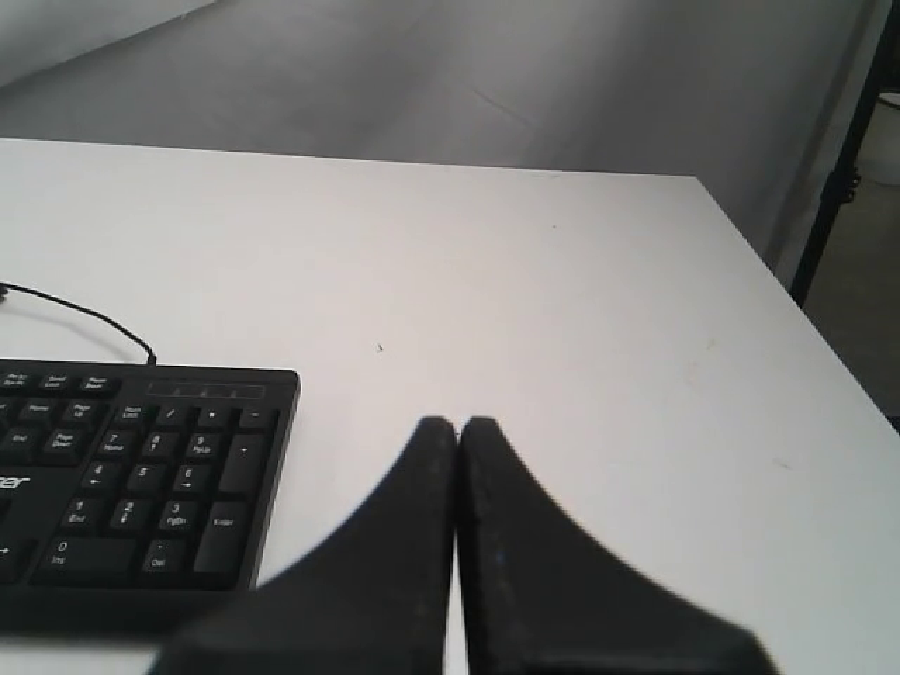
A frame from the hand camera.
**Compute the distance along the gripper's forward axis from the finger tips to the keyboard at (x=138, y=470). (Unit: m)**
0.163

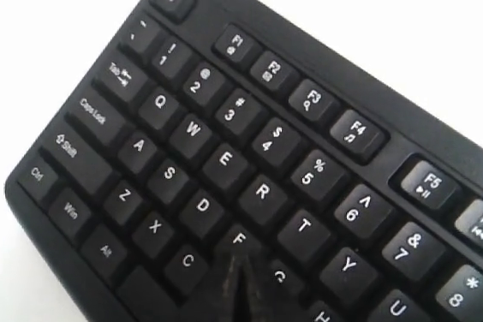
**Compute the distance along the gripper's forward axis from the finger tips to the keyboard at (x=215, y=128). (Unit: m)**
0.062

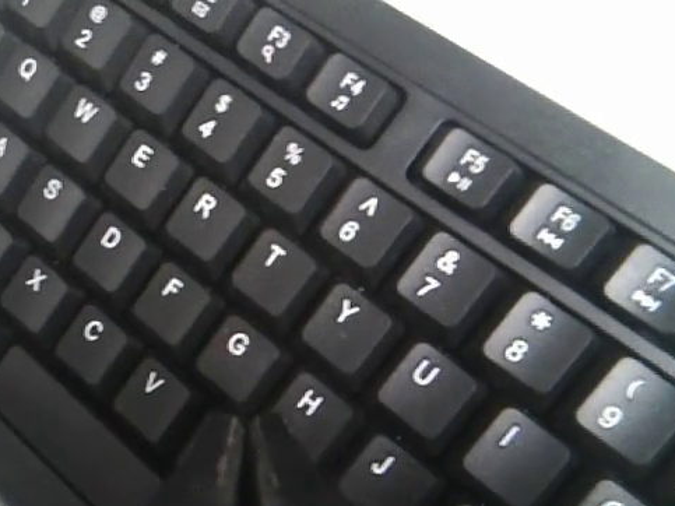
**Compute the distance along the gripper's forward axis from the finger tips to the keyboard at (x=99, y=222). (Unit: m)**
0.053

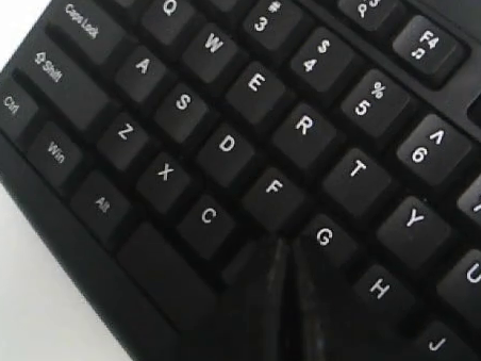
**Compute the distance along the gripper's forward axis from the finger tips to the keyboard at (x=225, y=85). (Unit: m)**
0.052

